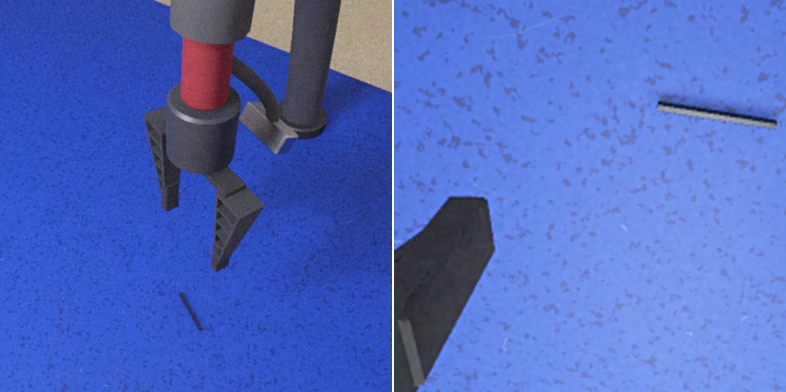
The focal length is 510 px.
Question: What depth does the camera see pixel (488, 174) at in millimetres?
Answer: Roughly 277 mm.

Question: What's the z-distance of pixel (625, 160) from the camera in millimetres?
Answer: Roughly 257 mm.

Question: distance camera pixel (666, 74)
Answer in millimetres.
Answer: Roughly 229 mm.

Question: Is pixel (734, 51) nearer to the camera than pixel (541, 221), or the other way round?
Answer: Pixel (734, 51).

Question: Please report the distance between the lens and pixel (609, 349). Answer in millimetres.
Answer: Roughly 332 mm.

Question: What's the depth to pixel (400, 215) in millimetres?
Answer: Roughly 303 mm.

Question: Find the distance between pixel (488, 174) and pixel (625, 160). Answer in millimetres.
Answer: Roughly 74 mm.

